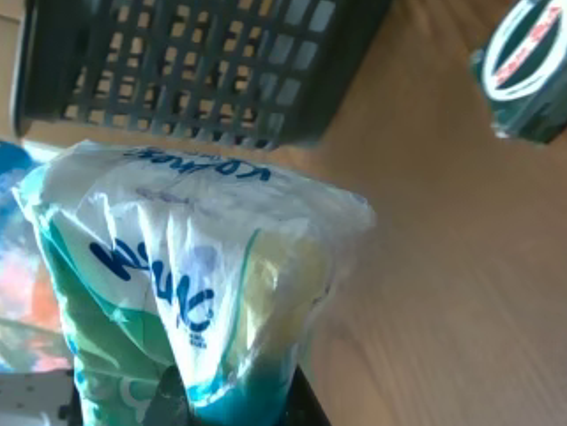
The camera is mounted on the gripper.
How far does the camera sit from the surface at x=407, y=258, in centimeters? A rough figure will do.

approximately 37 centimeters

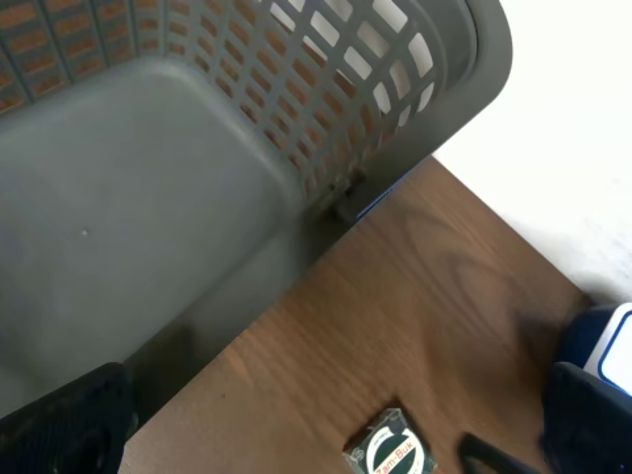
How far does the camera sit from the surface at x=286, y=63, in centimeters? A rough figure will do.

approximately 34 centimeters

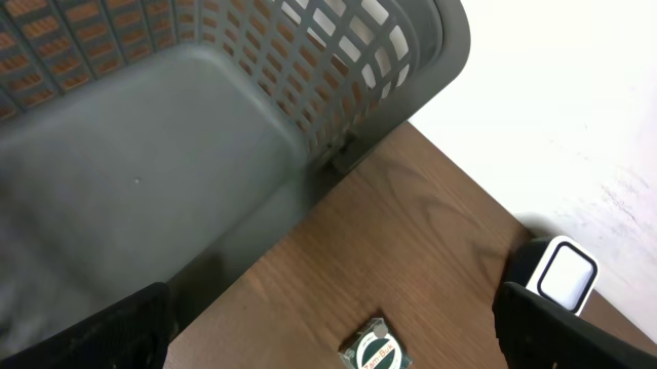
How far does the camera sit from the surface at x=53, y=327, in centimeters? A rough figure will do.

approximately 29 centimeters

